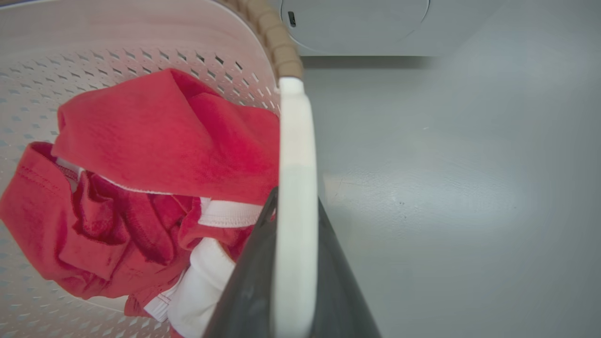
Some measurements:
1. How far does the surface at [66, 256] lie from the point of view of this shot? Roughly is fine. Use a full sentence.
The surface at [66, 256] is at a depth of 14 centimeters.
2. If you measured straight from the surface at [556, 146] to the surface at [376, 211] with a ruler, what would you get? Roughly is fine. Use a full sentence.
Taking depth into account, the surface at [556, 146] and the surface at [376, 211] are 16 centimeters apart.
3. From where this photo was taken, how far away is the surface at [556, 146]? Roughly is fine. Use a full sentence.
The surface at [556, 146] lies at roughly 19 centimeters from the camera.
